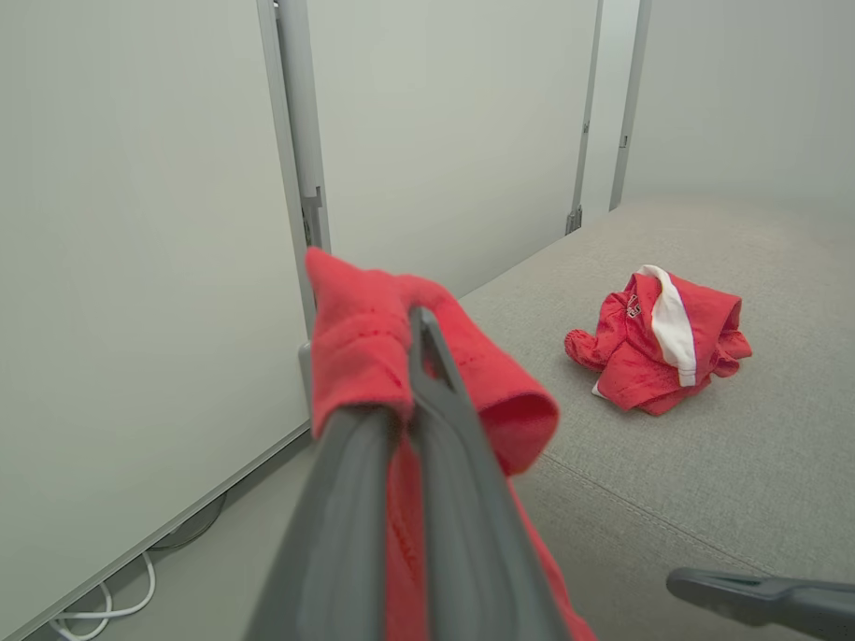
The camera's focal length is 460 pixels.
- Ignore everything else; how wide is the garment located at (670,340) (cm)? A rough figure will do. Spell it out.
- Fifteen centimetres.
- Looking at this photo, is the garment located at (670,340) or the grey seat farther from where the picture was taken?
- The garment.
